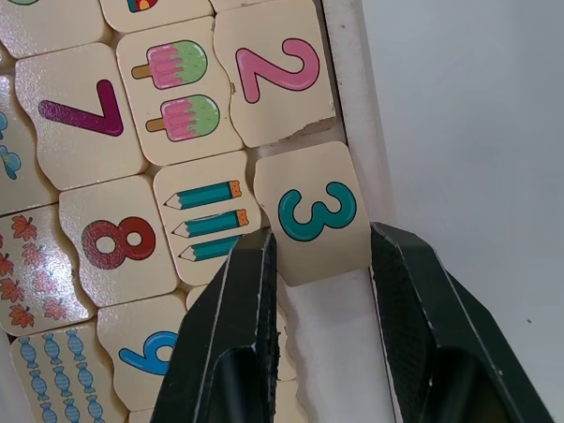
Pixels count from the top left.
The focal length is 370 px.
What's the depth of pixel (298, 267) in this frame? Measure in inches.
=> The depth is 3.9 in.
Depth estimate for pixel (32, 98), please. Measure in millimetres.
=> The camera is 98 mm from pixel (32, 98).
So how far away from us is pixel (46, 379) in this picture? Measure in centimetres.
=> Pixel (46, 379) sits about 11.5 cm away.
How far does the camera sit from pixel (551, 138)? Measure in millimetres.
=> It's 106 mm away.
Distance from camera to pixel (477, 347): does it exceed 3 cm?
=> Yep.
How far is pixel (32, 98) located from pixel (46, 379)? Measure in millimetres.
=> About 85 mm, straight-line.
